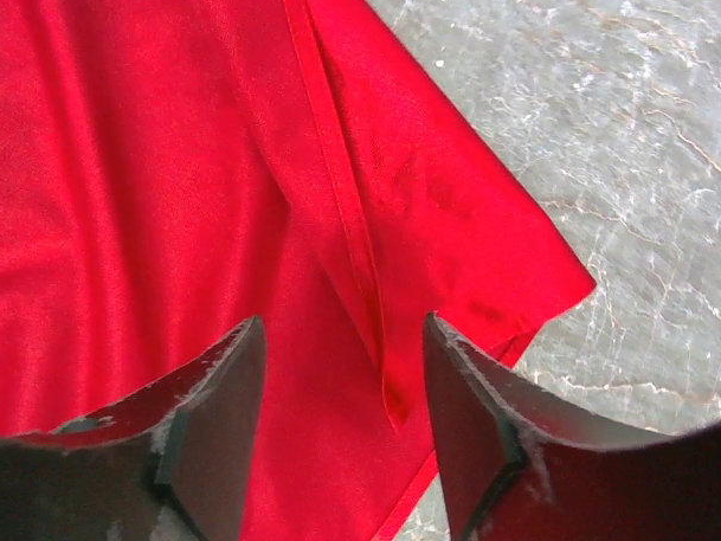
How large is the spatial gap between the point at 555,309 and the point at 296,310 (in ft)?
0.378

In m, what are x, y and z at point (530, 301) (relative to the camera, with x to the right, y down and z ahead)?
(0.074, 0.013, 0.224)

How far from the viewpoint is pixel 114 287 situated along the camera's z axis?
181 millimetres

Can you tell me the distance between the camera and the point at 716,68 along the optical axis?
0.242 m

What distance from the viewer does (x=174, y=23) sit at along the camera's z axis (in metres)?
0.177

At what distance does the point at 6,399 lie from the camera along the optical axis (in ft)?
0.573

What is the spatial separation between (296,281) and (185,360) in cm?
5.1

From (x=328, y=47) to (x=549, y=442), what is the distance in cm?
17.0

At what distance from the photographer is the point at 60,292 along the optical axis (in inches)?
6.95

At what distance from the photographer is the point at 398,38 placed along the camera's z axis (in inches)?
7.89

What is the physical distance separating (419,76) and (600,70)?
87mm

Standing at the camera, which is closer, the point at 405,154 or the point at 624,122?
the point at 405,154

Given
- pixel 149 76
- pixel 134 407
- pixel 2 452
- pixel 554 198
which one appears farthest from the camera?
pixel 554 198

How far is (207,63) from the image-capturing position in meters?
0.181

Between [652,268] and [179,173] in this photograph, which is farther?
[652,268]

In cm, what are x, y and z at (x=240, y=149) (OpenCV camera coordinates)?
(-4.4, -4.4, 18.8)

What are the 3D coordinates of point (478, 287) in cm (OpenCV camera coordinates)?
(5.0, 0.7, 21.7)

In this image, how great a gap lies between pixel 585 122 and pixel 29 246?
0.227m

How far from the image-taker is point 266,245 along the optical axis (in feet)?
0.635

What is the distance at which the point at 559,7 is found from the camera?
0.218m

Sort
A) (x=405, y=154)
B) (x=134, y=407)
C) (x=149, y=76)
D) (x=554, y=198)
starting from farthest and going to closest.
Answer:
(x=554, y=198), (x=405, y=154), (x=149, y=76), (x=134, y=407)

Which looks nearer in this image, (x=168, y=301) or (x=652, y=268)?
(x=168, y=301)
